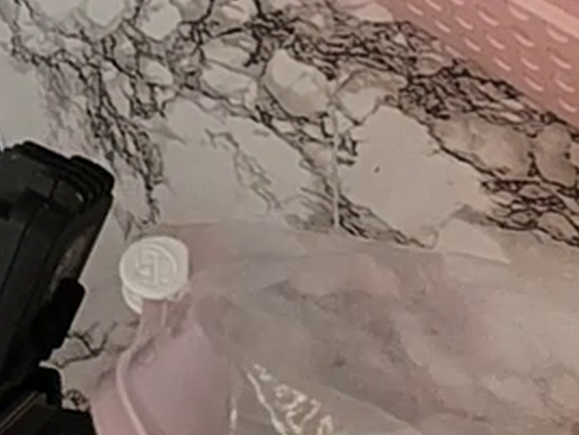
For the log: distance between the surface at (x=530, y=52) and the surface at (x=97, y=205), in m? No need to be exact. I get 0.15 m.
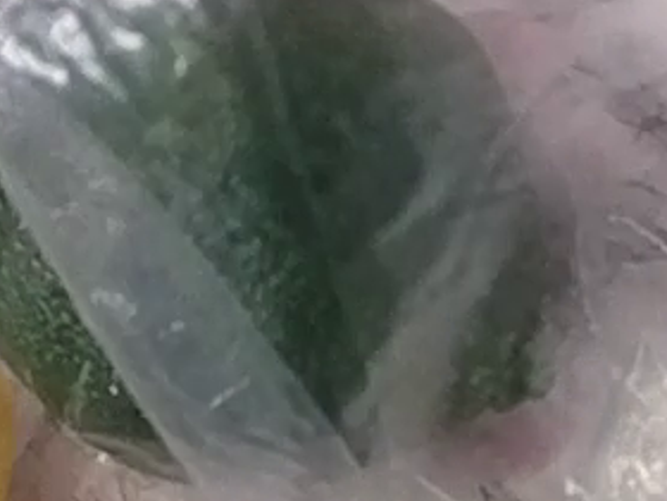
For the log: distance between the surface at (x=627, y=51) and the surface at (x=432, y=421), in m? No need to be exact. I get 0.06 m.
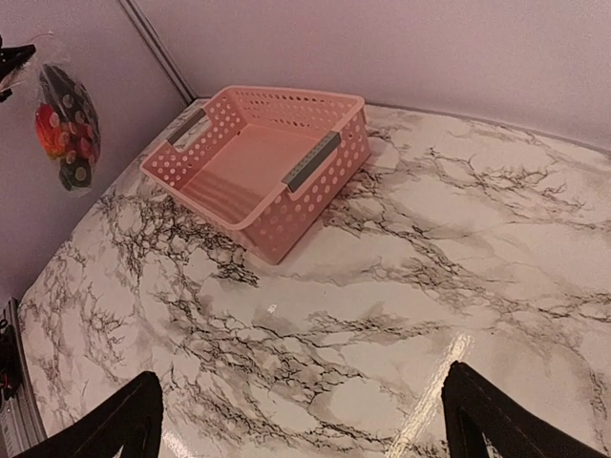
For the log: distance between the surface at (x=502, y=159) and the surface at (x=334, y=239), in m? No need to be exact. I get 0.22 m.
